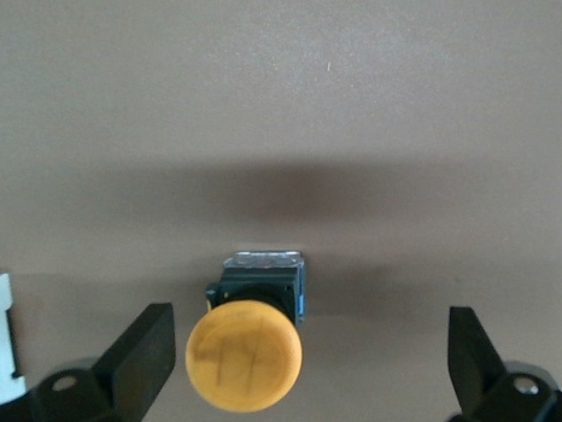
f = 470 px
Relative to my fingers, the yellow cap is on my left.
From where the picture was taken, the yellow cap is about 6.1 inches away.
